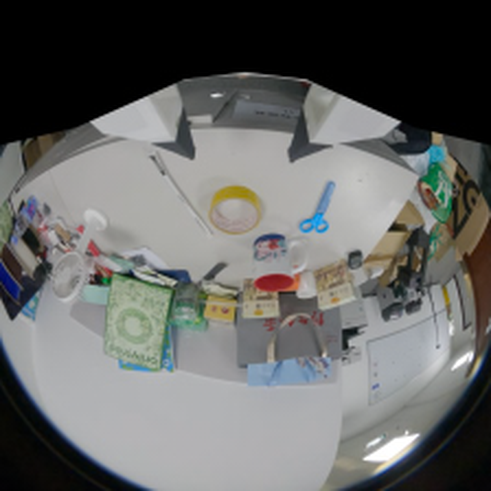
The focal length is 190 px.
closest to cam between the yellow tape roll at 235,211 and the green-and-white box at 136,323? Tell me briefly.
The yellow tape roll, it seems.
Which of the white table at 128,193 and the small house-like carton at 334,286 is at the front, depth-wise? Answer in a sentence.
That's the white table.
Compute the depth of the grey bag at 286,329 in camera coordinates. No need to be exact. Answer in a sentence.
I'd say 49 cm.
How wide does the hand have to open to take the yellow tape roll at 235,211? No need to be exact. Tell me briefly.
Best guess: 9 cm.
